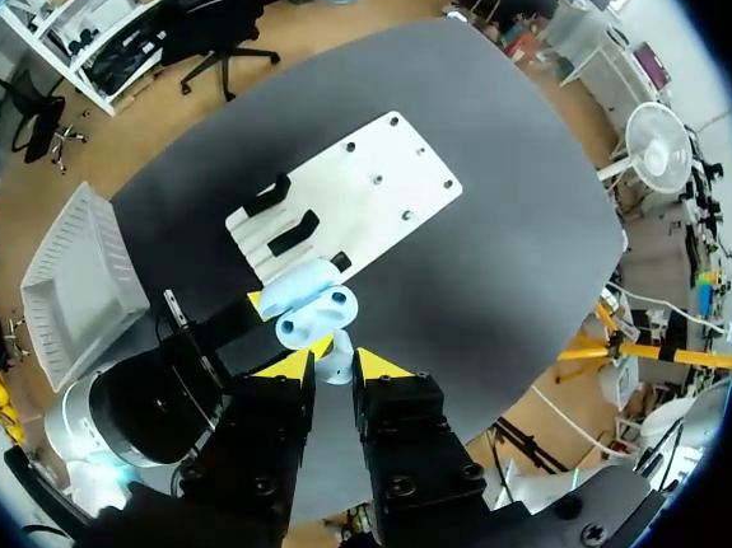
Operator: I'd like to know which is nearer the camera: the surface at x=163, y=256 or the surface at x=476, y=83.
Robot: The surface at x=163, y=256
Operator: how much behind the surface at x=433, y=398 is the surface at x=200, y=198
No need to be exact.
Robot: 24 centimeters
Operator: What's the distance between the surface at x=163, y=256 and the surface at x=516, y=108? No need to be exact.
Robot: 66 centimeters
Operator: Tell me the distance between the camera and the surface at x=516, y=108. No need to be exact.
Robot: 39 centimeters
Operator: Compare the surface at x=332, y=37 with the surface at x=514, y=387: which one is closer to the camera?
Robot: The surface at x=514, y=387
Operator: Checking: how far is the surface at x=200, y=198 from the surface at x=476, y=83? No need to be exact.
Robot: 52 centimeters
